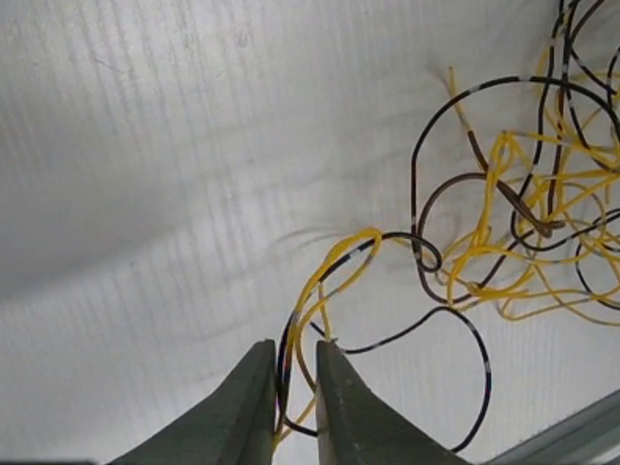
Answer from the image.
Tell me which of point <534, 73> and point <104, 201> is more distant from the lens. Reply in plain English.
Answer: The more distant is point <534, 73>.
Could you estimate how far point <201, 286> is from the camera, in millimeters? Reply in plain English.
Answer: Depth: 192 mm.
how far apart point <272, 128> and point <534, 73>
[millimeters] Reply in plain English.
Answer: I get 105 mm.
